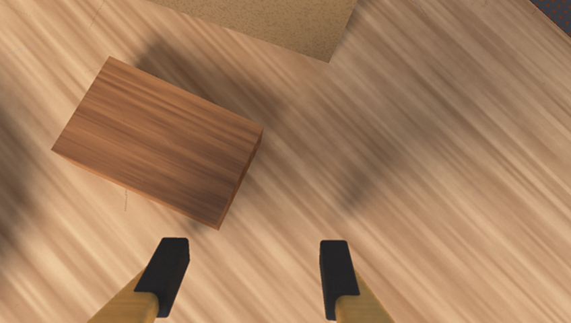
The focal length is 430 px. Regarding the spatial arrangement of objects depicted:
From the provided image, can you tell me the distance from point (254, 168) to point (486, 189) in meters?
0.095

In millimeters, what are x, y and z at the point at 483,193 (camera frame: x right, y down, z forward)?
(81, 13, 177)

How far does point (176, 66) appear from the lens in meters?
0.175

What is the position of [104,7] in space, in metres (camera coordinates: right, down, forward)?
(-0.074, -0.063, 0.178)

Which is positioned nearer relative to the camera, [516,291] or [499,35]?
[516,291]

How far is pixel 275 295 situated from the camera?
0.159 metres

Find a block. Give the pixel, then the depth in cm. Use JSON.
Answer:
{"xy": [160, 142], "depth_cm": 14.6}

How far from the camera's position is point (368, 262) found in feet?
0.542

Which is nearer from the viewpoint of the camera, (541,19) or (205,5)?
(205,5)

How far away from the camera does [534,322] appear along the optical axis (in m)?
0.167

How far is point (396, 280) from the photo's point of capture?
0.165m

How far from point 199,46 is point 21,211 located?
91mm

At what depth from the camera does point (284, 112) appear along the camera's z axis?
0.577 feet

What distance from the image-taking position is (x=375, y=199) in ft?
0.563

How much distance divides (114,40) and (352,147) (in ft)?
0.346

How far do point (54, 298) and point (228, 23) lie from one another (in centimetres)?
12.1

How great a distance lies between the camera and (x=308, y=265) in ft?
0.533
